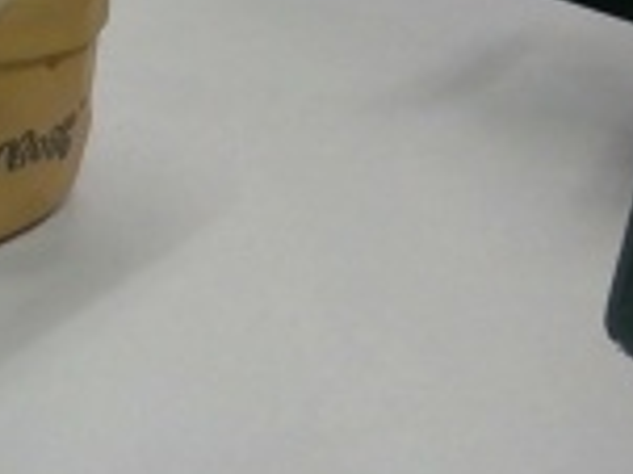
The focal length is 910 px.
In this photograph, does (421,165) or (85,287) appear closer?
(85,287)

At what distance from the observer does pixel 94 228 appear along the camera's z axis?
0.905 feet

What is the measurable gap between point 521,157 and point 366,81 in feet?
0.254

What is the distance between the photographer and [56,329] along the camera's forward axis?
233 millimetres

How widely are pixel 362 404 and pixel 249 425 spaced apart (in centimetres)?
3.4

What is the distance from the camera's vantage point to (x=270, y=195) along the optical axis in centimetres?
32.4

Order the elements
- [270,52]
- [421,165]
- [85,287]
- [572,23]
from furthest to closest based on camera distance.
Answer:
[572,23] → [270,52] → [421,165] → [85,287]

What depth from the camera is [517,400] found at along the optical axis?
0.879 feet

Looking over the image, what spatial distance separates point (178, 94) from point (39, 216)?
129 mm

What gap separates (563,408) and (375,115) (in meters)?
0.172

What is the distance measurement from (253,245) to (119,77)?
119mm

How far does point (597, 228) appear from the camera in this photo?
0.373 metres

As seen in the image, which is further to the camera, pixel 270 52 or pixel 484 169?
pixel 270 52

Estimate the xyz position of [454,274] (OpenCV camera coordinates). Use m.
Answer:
(0.043, 0.012, 0.315)

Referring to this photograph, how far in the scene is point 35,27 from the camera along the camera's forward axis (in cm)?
21.8

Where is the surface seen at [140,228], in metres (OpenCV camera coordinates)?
(-0.055, -0.003, 0.284)

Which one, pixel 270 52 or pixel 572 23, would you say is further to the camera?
pixel 572 23

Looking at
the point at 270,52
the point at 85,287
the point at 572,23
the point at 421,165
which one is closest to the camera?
the point at 85,287

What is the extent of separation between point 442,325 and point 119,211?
0.104 metres

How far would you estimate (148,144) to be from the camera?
1.081 feet

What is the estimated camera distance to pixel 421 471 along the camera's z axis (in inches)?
9.17

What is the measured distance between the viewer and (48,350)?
22.6 centimetres

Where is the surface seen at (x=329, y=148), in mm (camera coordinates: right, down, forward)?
(4, -35, 368)
